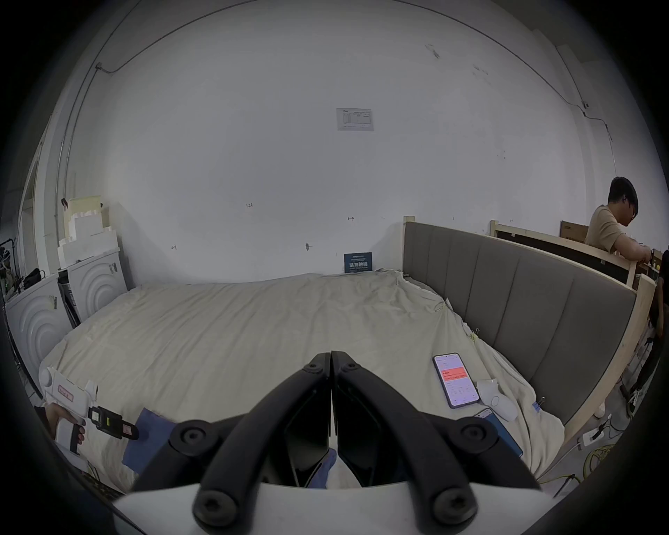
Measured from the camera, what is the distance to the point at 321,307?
0.780 metres

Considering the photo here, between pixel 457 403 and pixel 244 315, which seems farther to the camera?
pixel 244 315

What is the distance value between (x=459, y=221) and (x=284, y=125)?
1.332 meters

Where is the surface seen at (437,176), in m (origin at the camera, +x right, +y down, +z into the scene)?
(0.686, -0.612, 1.122)

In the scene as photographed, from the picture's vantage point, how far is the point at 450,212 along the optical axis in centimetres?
119.6

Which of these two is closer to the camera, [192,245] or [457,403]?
[457,403]

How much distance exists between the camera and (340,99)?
938 mm

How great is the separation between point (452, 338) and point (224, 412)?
24.80 inches

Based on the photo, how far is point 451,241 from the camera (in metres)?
0.651

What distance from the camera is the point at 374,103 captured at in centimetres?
96.0

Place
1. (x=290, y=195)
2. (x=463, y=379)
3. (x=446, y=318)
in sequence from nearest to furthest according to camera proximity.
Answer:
(x=463, y=379)
(x=446, y=318)
(x=290, y=195)

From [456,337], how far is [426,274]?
39.4 centimetres

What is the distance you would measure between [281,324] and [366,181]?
0.925 metres

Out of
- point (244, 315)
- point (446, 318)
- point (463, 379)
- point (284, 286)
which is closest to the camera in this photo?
point (463, 379)

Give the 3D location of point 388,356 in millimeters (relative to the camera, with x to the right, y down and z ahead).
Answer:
(144, 237, 487)

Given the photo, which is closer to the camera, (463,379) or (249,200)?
(463,379)

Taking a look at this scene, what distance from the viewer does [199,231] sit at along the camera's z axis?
1.093 m

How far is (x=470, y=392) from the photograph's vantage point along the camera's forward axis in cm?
32.1

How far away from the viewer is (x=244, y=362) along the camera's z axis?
0.482m

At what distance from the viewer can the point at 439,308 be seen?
657 mm

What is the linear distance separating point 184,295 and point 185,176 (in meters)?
0.774

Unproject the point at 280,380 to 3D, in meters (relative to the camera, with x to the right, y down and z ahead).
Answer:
(-0.134, 0.278, 0.429)

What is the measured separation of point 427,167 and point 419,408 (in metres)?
1.305
